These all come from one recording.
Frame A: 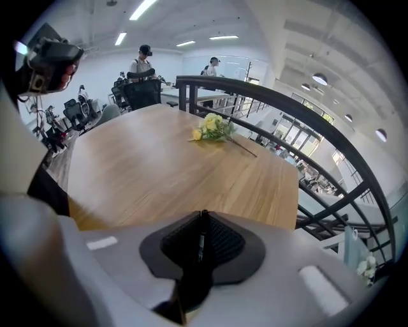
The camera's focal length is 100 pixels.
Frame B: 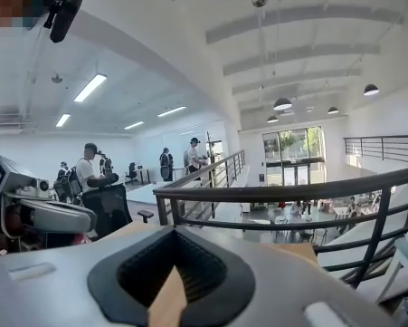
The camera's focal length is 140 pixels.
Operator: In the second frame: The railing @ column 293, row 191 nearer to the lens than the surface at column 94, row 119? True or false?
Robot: true
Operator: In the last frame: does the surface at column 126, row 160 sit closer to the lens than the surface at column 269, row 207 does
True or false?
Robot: true
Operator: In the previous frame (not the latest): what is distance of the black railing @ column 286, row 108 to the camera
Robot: about 346 millimeters
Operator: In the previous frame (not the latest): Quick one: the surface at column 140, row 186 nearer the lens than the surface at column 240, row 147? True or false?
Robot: true
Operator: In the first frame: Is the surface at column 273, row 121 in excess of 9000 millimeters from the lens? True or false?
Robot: false
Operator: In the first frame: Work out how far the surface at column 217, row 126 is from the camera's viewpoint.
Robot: about 409 millimeters
